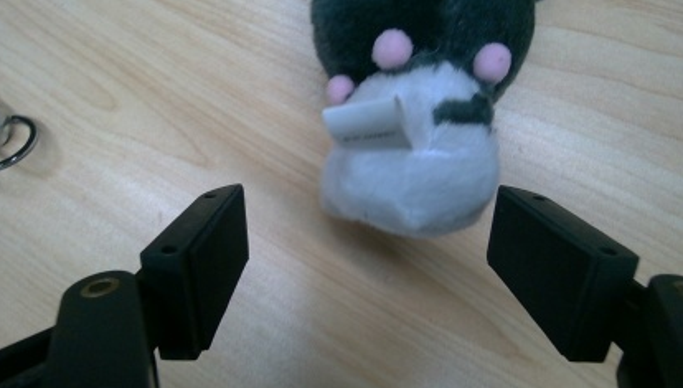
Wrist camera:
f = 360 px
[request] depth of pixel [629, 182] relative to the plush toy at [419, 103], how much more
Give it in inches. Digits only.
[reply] 1.8
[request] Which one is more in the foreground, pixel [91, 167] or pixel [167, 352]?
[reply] pixel [167, 352]
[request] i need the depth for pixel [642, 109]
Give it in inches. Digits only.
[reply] 5.4
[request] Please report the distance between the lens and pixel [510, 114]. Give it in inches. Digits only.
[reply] 5.5
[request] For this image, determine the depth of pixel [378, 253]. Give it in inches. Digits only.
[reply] 5.5
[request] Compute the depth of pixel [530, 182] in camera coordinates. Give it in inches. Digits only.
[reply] 5.5
